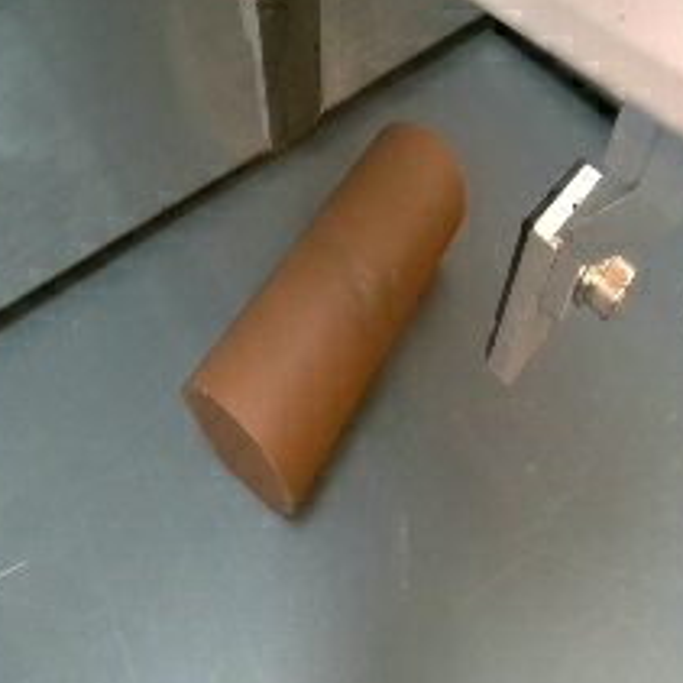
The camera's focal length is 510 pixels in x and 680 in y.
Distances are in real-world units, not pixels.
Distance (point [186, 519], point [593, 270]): 5 in
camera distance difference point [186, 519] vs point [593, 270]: 2 in
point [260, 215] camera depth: 8 in
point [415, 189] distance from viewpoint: 6 in
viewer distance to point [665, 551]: 6 in
